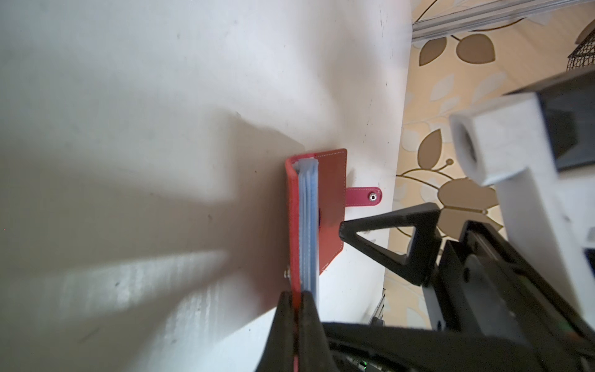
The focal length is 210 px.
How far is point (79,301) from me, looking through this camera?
2.4 in
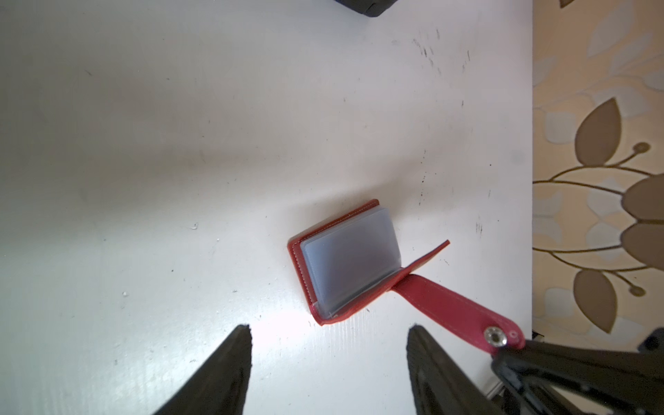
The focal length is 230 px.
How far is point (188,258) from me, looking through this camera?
6.3 in
